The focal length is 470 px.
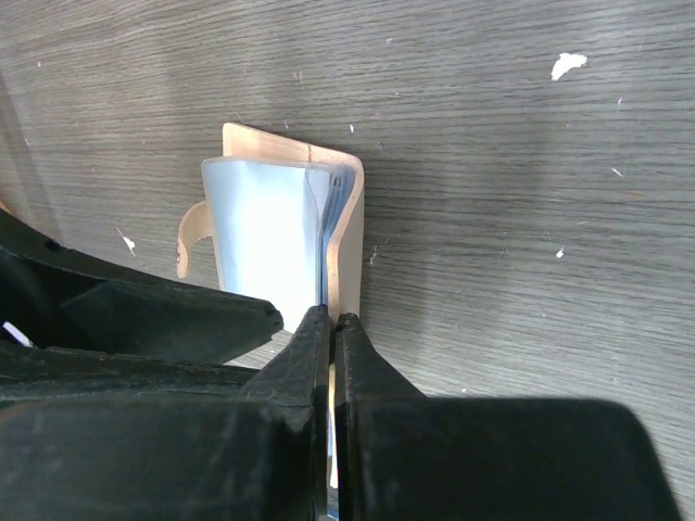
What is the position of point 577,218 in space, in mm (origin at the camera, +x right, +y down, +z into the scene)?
(79, -14, 161)

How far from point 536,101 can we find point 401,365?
130 millimetres

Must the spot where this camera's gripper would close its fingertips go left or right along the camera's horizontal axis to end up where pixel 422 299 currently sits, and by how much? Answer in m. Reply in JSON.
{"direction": "right", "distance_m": 0.037}

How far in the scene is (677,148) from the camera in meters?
0.139

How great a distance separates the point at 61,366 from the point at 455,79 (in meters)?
0.151

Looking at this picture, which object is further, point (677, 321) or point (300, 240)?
point (300, 240)

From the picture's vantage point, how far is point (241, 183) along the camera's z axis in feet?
0.685

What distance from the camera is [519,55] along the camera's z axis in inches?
6.04

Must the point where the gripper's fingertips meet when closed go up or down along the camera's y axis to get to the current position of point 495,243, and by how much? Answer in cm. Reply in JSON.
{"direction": "up", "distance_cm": 2.6}

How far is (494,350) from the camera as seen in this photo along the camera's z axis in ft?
0.642

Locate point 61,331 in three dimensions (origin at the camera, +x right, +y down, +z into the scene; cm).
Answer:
(-9.6, 2.4, 15.6)

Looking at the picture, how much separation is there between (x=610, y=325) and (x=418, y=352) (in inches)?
3.21

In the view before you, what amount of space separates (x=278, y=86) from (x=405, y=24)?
0.213ft

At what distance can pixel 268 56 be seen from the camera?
0.205 meters

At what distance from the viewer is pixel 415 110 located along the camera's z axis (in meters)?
0.179

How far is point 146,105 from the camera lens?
25.9 cm

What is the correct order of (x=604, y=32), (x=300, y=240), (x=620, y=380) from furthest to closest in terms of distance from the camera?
1. (x=300, y=240)
2. (x=620, y=380)
3. (x=604, y=32)

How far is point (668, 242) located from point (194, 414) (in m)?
0.162

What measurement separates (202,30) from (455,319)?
177 mm

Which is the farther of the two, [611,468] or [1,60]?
[1,60]

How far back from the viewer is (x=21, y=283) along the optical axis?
14.6 cm

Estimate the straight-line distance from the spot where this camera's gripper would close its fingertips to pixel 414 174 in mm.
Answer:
74

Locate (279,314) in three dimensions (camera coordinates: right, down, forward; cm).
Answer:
(-2.5, 2.0, 17.6)

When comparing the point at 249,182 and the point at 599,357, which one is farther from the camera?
the point at 249,182

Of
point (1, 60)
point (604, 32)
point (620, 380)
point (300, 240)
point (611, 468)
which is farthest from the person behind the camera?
point (1, 60)

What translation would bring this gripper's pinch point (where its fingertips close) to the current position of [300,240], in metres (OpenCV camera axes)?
(-0.016, -0.029, 0.055)

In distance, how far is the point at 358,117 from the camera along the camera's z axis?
19.3 centimetres
